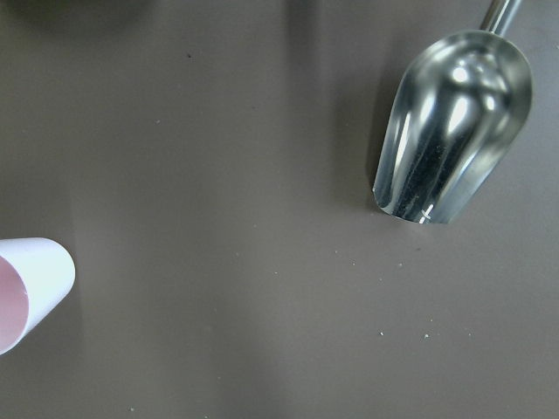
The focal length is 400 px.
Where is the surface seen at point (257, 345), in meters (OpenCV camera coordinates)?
(-0.020, 0.120, 0.352)

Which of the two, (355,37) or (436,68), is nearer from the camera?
(436,68)

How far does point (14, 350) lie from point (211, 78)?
0.29m

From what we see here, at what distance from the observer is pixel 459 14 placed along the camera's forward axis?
12.74 inches

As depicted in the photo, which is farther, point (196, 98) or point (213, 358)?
point (213, 358)

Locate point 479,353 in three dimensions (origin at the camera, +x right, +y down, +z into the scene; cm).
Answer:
(17.6, 12.8, 35.6)

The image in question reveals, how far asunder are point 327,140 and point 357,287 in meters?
0.13

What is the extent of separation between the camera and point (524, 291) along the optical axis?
351 millimetres

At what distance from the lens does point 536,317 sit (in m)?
0.35

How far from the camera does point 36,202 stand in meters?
0.34

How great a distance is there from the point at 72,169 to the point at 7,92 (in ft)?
0.26

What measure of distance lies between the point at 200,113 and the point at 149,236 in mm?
112

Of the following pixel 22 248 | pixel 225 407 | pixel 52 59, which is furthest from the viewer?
pixel 225 407

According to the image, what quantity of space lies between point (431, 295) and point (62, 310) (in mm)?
317

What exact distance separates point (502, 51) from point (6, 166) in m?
0.39

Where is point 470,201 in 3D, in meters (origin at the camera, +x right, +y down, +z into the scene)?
(0.160, -0.006, 0.341)

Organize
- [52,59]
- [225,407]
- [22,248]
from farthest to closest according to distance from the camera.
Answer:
[225,407]
[52,59]
[22,248]

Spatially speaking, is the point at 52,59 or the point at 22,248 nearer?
the point at 22,248

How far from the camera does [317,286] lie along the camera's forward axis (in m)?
0.35

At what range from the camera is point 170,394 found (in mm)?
356

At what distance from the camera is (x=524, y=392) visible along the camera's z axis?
1.186 ft

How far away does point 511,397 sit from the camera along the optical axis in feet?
1.19

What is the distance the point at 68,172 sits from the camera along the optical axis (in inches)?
13.08
